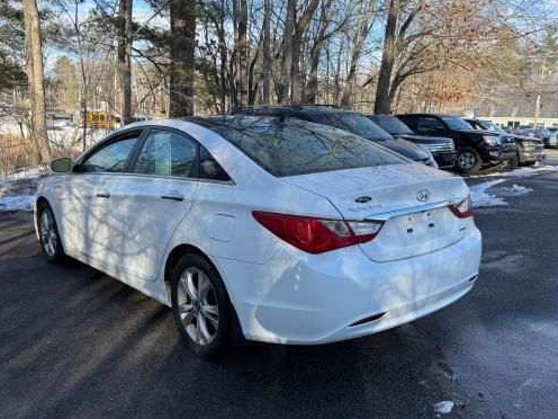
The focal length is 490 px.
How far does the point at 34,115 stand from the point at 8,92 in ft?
11.8

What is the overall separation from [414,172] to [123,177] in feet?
7.71

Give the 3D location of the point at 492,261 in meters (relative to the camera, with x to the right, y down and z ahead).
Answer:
(2.40, 0.59, 5.51)

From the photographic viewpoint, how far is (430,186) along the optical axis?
316 centimetres

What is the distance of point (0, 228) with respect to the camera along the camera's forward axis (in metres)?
7.04

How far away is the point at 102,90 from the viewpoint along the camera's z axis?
45.9 ft

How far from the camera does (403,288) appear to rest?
2.85 metres

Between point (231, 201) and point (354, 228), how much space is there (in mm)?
786

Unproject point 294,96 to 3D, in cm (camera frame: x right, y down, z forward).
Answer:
(45, -337, 1459)

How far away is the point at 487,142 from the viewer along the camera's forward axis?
46.9ft

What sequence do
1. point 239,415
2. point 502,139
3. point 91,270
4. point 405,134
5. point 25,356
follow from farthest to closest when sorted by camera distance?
point 502,139 > point 405,134 > point 91,270 > point 25,356 > point 239,415

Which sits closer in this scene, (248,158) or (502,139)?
(248,158)

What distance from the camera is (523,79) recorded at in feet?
76.6

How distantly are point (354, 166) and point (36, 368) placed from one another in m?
2.49

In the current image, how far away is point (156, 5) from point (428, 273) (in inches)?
527

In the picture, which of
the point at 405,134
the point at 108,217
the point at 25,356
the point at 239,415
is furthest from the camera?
the point at 405,134

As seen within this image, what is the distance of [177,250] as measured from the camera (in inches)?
135

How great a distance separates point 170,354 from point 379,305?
1.53 meters

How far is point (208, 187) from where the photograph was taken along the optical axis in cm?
323

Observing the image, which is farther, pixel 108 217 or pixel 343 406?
pixel 108 217

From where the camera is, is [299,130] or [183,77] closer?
[299,130]

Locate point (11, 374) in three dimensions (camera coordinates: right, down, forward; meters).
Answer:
(-1.69, 1.04, 3.14)

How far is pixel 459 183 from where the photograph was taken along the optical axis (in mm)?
3450
